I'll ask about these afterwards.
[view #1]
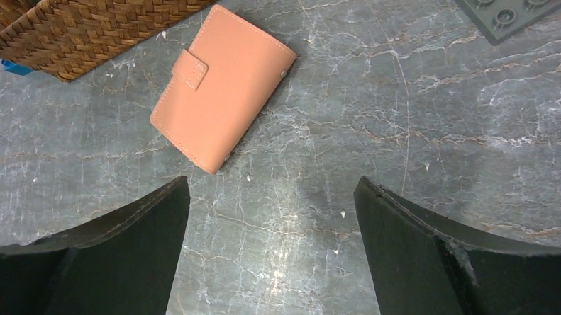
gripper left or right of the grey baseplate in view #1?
left
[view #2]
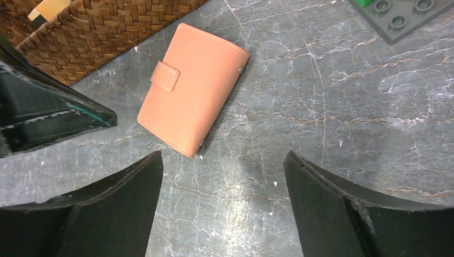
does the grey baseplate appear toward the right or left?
right
